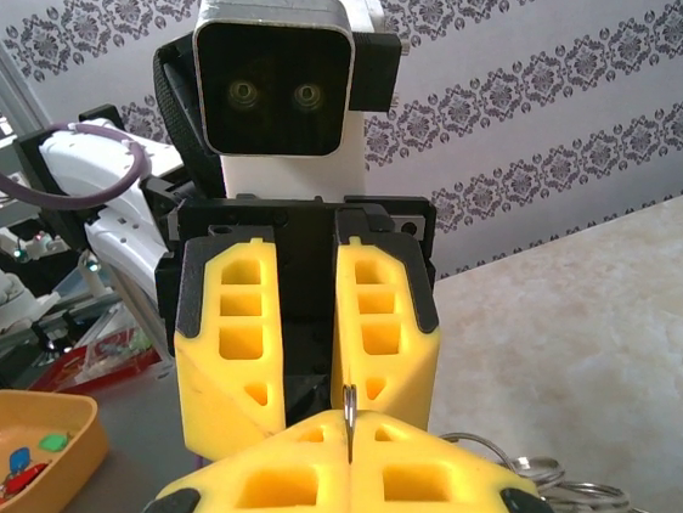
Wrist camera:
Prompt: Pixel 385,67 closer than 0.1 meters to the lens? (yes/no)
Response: no

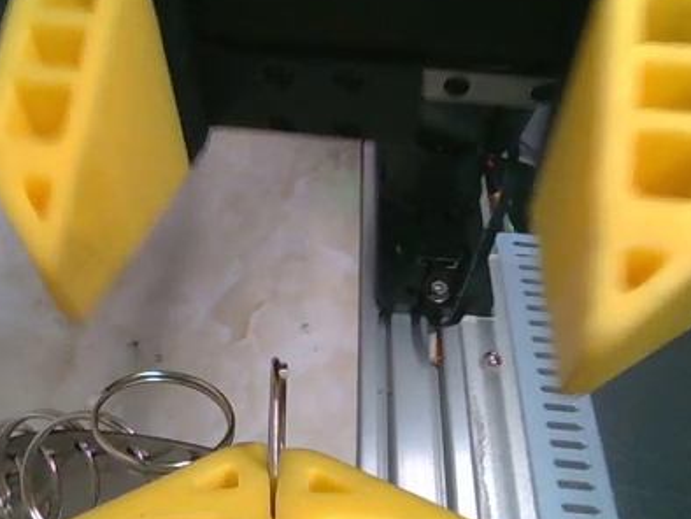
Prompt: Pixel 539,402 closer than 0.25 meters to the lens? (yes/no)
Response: no

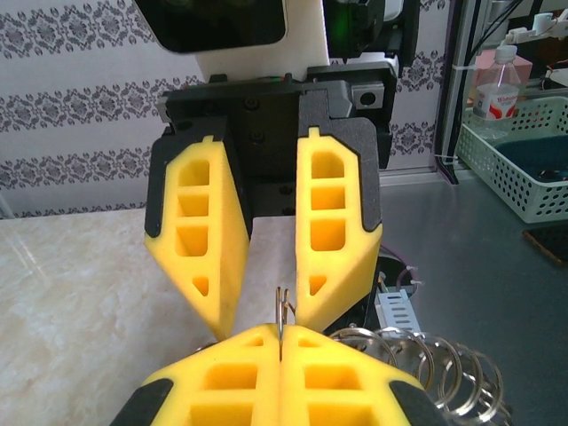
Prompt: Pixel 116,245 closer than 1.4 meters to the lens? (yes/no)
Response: yes

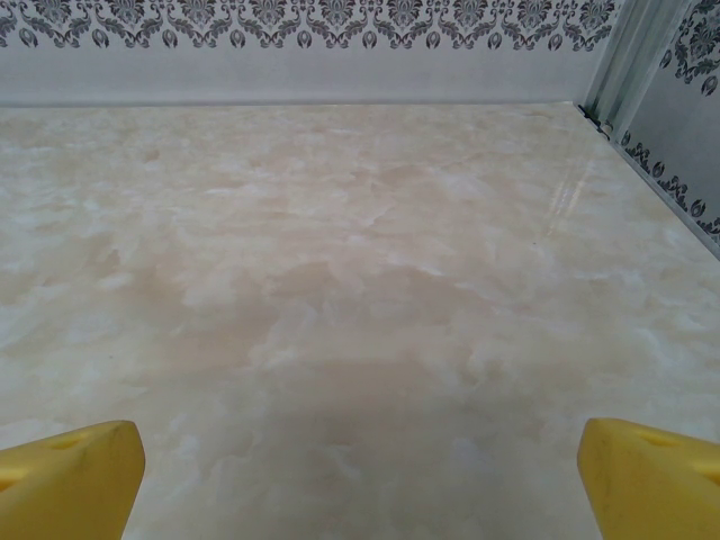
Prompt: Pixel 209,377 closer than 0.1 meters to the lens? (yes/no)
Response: no

